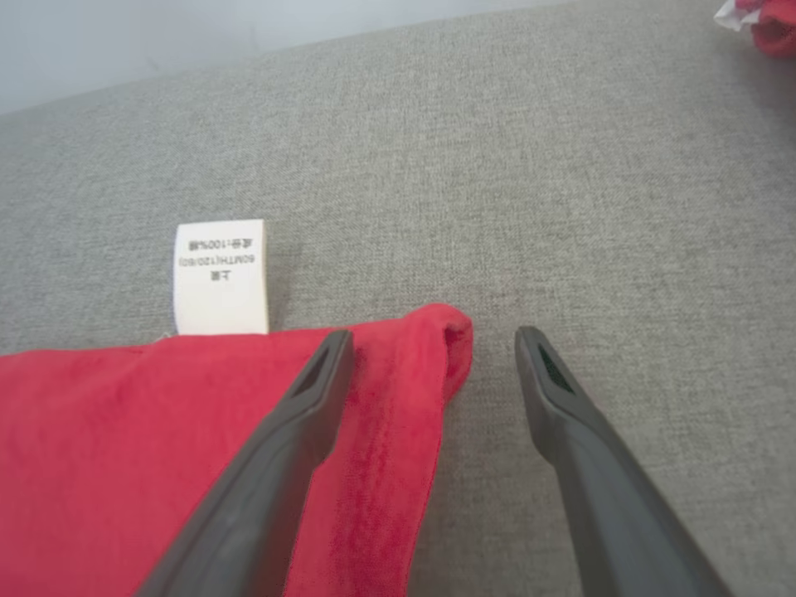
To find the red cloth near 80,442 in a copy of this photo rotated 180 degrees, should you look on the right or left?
right
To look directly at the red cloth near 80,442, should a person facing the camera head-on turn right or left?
right
